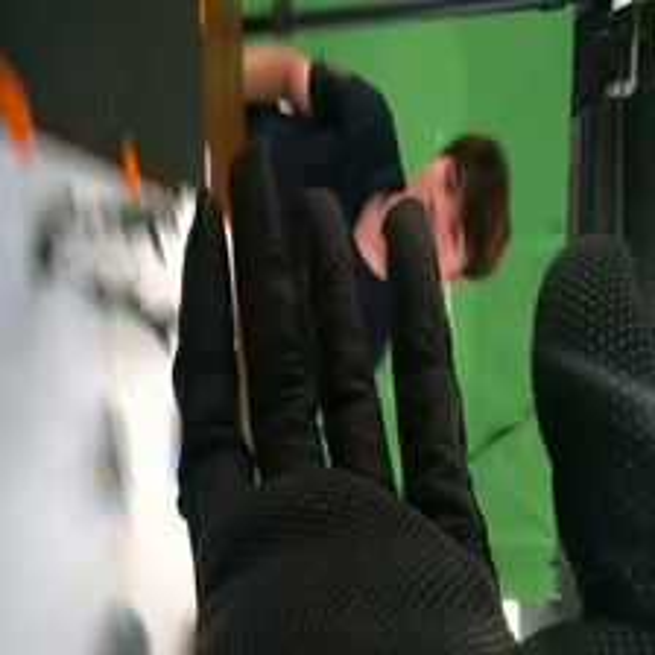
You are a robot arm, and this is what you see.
1. Depth comparison between the point at (168, 571) and the point at (39, 460): which is farther?
Options: the point at (168, 571) | the point at (39, 460)
the point at (168, 571)
2. Find out if the point at (510, 387) is farther than 300cm from the camera
Options: Yes | No
No
3. Check whether the distance from the camera to the point at (39, 68) is below 9cm.
Options: Yes | No
No
4. Find the depth of the point at (124, 533).
Options: 23.6cm | 14.0cm | 39.7cm | 8.3cm
23.6cm
5. Find the depth of the point at (592, 179).
Options: 193.5cm | 287.0cm
287.0cm
6. Depth of the point at (489, 68) from the viewer?
Options: 625.7cm | 305.4cm | 149.1cm | 72.8cm
149.1cm
7. Next, the distance between the point at (592, 179) and the point at (168, 571).
Options: 364.8cm | 243.9cm
364.8cm
